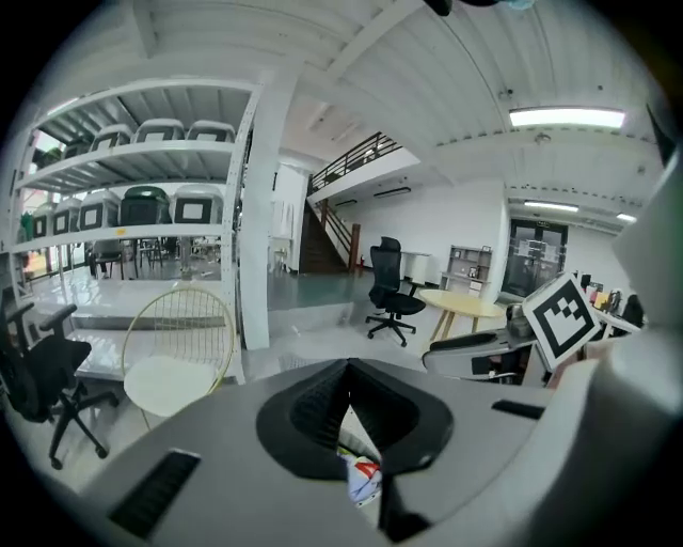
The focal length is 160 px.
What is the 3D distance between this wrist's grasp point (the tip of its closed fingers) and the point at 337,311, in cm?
184.8

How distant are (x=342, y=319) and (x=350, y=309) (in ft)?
0.567

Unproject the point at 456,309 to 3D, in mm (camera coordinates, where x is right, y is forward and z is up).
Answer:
(610, 768, -169)

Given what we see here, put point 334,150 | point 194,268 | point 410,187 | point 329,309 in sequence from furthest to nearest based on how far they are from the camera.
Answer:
point 334,150 > point 410,187 > point 194,268 > point 329,309

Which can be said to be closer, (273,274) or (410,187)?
(273,274)

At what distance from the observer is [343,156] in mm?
4481

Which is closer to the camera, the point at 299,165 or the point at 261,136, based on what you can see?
the point at 261,136

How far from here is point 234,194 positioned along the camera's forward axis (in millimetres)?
650

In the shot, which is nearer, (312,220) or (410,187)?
(410,187)

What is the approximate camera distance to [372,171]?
3297 millimetres

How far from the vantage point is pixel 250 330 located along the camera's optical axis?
49.26 inches

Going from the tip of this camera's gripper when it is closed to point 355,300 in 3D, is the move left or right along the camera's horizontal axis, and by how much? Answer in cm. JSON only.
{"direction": "right", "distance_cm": 14.7}

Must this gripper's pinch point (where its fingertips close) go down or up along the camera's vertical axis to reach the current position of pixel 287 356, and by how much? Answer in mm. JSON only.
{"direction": "down", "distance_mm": 631}

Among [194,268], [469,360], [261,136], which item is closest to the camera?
[469,360]

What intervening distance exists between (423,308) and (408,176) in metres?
3.338

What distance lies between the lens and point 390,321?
6.073 ft

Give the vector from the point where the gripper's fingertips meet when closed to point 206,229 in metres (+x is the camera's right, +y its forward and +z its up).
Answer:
(-0.663, 0.504, 0.288)

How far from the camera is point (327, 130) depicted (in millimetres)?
5707

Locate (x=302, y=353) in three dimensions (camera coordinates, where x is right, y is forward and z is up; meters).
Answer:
(-0.377, 1.365, -0.680)

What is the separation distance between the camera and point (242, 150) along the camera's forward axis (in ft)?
1.985

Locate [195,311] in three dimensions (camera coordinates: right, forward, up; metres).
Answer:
(-0.786, 0.669, -0.176)

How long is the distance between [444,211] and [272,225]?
4.988 meters

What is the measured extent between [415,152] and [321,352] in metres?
3.092

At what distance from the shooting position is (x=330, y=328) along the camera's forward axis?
6.153 feet

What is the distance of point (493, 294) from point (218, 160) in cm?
466.9

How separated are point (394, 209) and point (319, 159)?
16.196 ft

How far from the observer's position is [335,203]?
6158 mm
